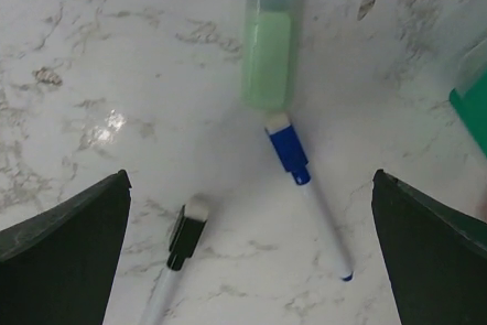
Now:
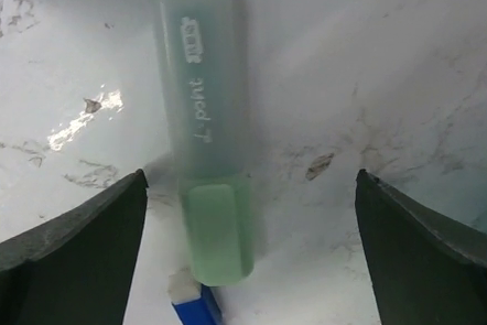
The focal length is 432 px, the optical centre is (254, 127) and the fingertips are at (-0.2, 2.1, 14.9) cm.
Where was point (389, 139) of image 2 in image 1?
out of view
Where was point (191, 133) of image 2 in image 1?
out of view
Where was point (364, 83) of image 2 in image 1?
out of view
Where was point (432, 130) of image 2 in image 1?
out of view
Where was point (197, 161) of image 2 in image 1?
out of view
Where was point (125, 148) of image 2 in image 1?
[220, 5]
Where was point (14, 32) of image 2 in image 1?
out of view
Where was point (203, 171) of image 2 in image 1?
[271, 3]
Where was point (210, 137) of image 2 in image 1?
out of view
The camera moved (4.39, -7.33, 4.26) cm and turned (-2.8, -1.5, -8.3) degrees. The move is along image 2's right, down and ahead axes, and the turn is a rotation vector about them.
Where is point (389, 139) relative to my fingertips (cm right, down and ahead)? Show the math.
Same point in image 1: out of view, so can't triangulate
Depth by eye: about 15.3 cm
Right of the camera = (x - centre x) * depth / focal length = (389 - 254) * 15.3 / 432 = 4.8 cm
Down from the camera = (y - centre y) * depth / focal length = (139 - 127) * 15.3 / 432 = 0.4 cm
Offset = (right, down, depth) - fingertips = (4.8, 0.4, 15.3) - (-0.2, 2.1, 14.9) = (5.0, -1.7, 0.4) cm
Between the fingers? maybe
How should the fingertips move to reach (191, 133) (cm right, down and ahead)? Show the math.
Same point in image 1: out of view, so can't triangulate
Depth by eye: about 14.1 cm
Right of the camera = (x - centre x) * depth / focal length = (191 - 254) * 14.1 / 432 = -2.1 cm
Down from the camera = (y - centre y) * depth / focal length = (133 - 127) * 14.1 / 432 = 0.2 cm
Offset = (right, down, depth) - fingertips = (-2.1, 0.2, 14.1) - (-0.2, 2.1, 14.9) = (-1.9, -1.9, -0.8) cm
Between the fingers? no
